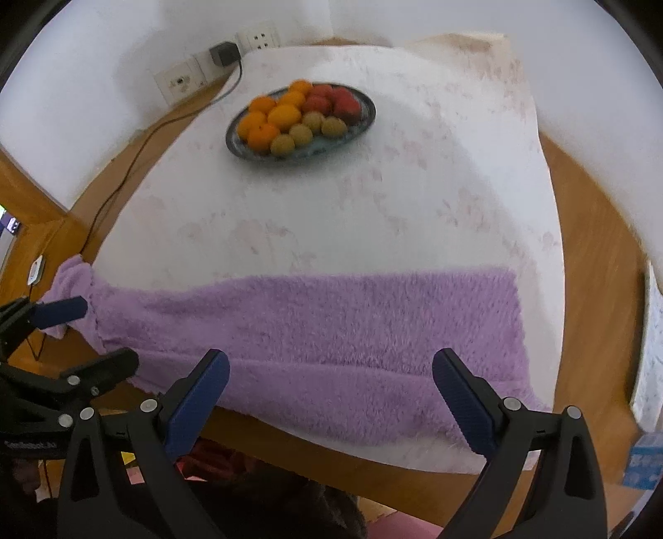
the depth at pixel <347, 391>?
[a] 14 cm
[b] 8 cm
a
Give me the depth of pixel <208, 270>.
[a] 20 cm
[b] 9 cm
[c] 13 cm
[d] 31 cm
a
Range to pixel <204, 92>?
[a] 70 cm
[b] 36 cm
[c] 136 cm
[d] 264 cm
b
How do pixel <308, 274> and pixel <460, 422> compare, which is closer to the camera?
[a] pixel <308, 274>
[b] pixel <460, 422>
b
